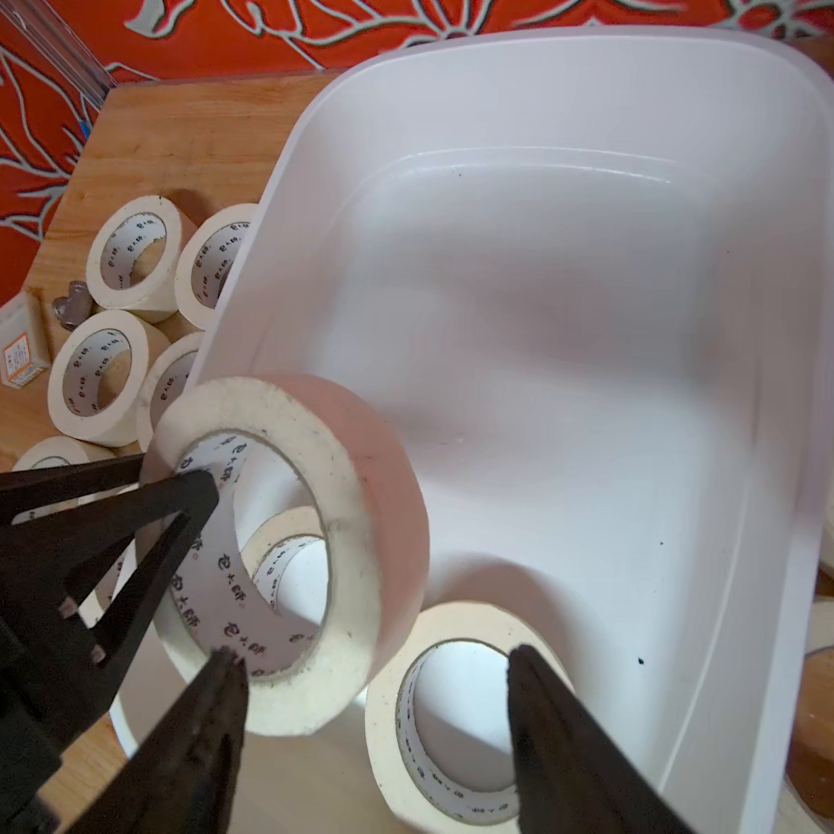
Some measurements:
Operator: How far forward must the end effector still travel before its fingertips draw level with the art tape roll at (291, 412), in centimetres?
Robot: 8.1 centimetres.
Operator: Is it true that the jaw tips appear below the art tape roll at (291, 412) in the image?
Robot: Yes.
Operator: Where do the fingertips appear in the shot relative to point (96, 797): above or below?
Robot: Above.
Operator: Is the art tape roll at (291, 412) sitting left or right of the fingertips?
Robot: Left.
